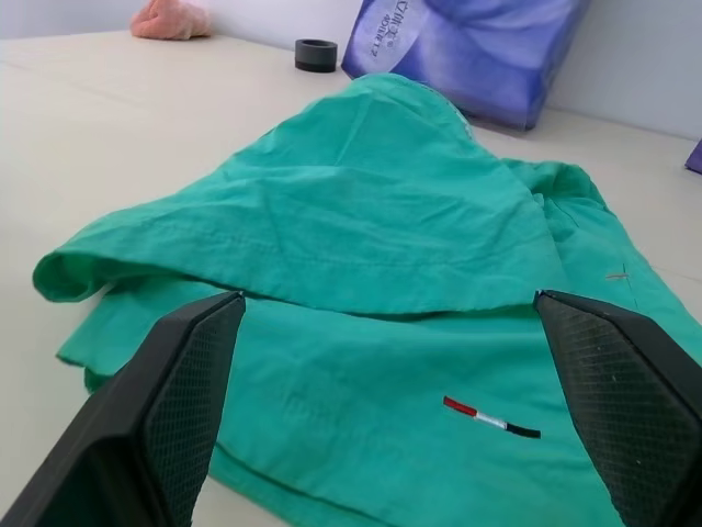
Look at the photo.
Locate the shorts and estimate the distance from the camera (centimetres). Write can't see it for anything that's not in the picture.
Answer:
[383, 331], 18.4 centimetres
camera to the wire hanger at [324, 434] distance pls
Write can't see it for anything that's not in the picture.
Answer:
can't see it
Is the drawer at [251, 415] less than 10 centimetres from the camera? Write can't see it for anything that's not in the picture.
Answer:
can't see it
